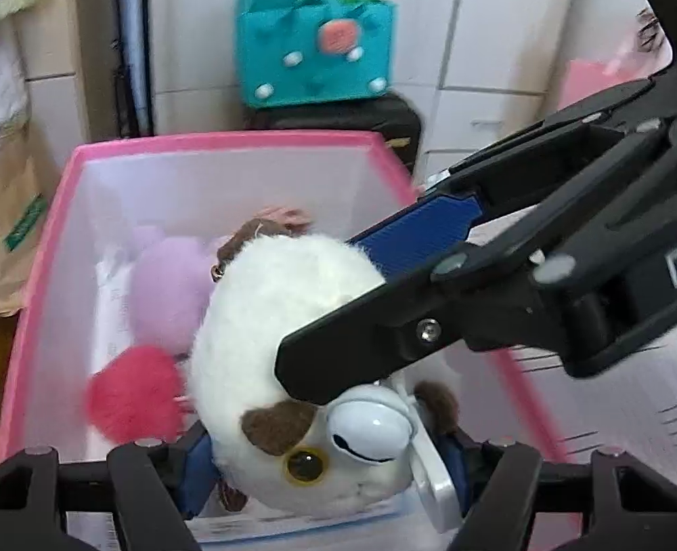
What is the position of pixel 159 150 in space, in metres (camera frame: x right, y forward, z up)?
(-0.111, 0.296, 0.079)

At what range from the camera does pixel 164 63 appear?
915 millimetres

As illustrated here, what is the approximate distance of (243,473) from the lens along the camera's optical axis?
12.0 cm

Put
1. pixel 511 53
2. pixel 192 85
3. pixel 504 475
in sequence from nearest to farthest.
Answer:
pixel 504 475, pixel 192 85, pixel 511 53

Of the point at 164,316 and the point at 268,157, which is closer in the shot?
the point at 164,316

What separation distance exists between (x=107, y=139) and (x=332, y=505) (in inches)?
49.54

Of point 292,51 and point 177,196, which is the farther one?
point 292,51

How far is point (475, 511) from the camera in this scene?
0.071 meters

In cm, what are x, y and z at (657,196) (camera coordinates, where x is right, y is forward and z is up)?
(5.3, 7.1, 1.4)

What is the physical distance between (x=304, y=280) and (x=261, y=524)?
0.147 m

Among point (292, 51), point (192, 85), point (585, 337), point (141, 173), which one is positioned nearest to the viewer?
point (585, 337)

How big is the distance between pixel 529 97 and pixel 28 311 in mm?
1324

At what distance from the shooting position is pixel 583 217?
8.2 cm

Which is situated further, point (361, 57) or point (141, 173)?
point (361, 57)

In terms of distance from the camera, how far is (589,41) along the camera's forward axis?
1042 millimetres

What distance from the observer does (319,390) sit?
10.6cm

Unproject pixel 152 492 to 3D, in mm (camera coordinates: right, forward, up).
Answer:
(-32, 78, -38)

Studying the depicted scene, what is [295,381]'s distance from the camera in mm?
107

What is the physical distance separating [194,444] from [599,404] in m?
0.299

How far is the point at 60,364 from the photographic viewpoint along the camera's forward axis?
215 millimetres

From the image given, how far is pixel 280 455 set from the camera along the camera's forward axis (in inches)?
4.68

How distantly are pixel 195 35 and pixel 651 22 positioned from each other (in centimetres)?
92.8

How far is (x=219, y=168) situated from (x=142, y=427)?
168 mm
